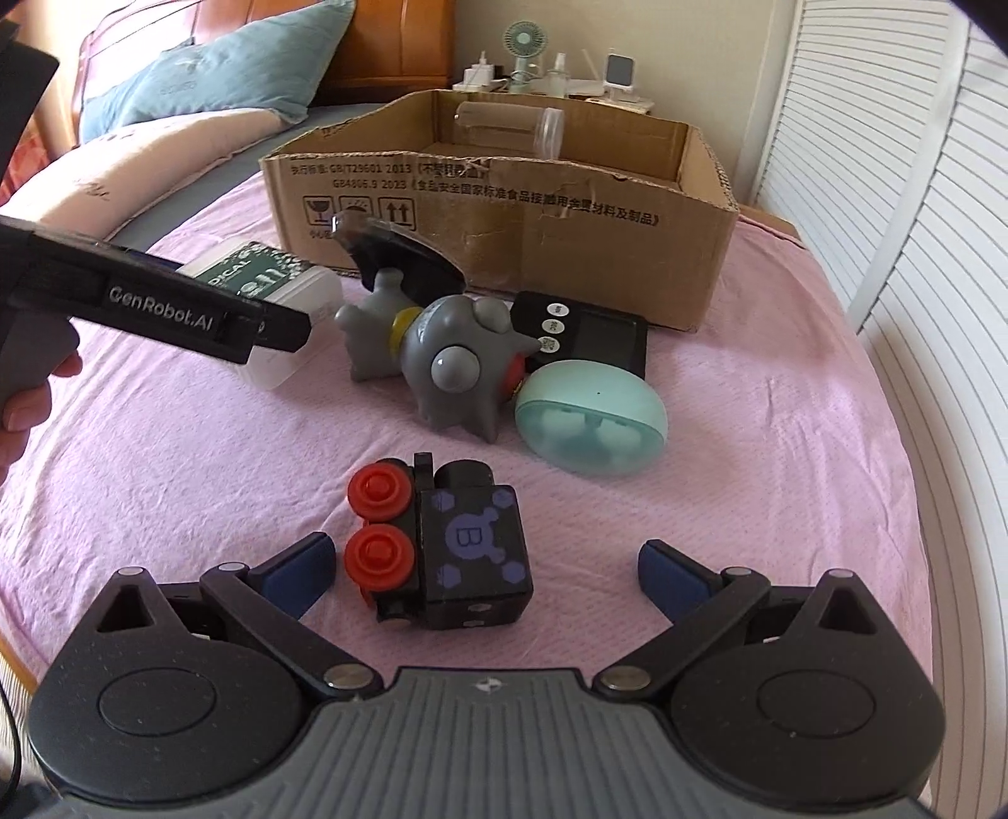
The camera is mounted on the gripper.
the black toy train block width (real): 0.049 m
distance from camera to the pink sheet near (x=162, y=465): 0.170 m
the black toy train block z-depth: 0.123 m
